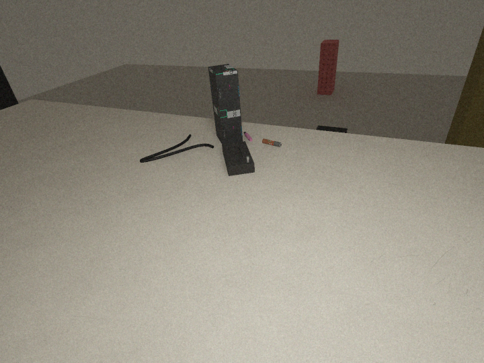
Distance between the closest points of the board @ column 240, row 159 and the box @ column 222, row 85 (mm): 23 mm
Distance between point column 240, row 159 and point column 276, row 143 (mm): 108 mm
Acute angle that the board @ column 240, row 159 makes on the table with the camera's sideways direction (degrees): 80°
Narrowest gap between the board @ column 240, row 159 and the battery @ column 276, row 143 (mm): 42 mm
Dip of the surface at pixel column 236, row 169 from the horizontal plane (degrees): 89°
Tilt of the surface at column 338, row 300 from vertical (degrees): 90°
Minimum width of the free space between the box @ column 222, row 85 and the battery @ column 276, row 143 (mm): 43 mm
